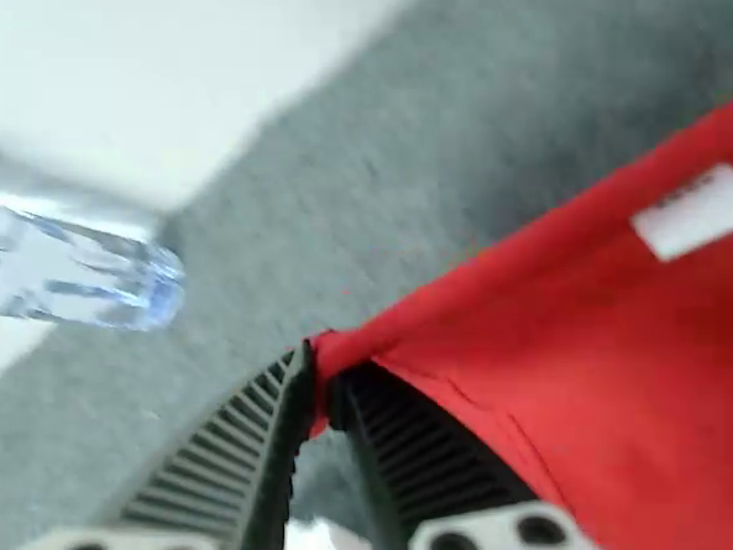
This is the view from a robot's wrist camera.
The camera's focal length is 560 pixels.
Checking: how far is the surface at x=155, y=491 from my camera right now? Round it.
8 centimeters.
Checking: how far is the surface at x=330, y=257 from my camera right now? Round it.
33 centimeters.
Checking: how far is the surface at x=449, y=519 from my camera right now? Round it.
8 centimeters.
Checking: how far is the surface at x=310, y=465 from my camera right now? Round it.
31 centimeters.
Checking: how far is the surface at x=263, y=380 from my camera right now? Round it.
12 centimeters.
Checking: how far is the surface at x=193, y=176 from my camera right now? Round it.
38 centimeters.
